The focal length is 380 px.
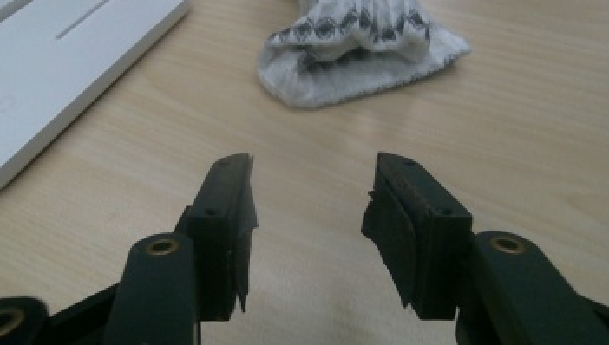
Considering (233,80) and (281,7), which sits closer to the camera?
(233,80)

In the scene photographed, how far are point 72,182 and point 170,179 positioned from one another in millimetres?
43

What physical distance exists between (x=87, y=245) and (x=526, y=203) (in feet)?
0.579

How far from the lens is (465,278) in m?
0.073

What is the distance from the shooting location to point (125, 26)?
19.7 centimetres

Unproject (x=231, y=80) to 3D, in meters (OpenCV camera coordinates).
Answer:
(-0.039, -0.049, 0.196)

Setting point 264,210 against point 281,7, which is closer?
point 264,210

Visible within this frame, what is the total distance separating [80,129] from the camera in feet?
0.565

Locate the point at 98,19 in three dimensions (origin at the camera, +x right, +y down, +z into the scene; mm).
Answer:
(-116, -85, 200)

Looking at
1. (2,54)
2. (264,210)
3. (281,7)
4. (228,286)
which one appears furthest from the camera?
(281,7)

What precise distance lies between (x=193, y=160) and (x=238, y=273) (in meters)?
0.102

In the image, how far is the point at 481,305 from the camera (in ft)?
0.225

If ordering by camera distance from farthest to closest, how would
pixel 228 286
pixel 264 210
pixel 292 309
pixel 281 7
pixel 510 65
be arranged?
pixel 281 7 > pixel 510 65 > pixel 264 210 > pixel 292 309 > pixel 228 286

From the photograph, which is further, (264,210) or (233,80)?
(233,80)

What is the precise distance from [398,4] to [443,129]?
6.4 centimetres

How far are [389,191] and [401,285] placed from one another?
21mm

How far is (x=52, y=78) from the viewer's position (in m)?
0.172

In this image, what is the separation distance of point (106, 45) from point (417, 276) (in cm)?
18.8

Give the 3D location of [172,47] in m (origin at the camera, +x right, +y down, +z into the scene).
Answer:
(-0.076, -0.072, 0.209)

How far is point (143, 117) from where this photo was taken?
0.179 meters

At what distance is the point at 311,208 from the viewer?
15.5 centimetres

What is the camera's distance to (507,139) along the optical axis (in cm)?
18.1

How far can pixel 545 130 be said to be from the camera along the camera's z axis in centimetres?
18.6
